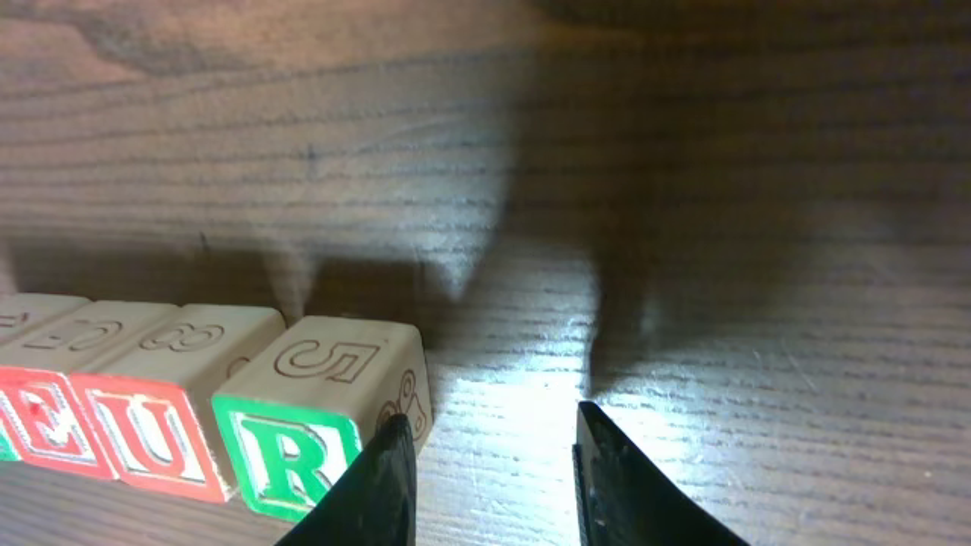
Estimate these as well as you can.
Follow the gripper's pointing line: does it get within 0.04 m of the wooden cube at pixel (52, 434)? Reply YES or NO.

NO

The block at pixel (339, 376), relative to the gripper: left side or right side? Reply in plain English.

For alignment with the block at pixel (339, 376), the direction of travel is left.

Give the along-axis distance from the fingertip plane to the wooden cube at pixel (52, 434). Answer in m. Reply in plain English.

To be level with the wooden cube at pixel (52, 434), the gripper must still advance 0.011 m.

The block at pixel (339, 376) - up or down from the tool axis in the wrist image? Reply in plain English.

The gripper, to aim squarely at the block at pixel (339, 376), must move in the image up.

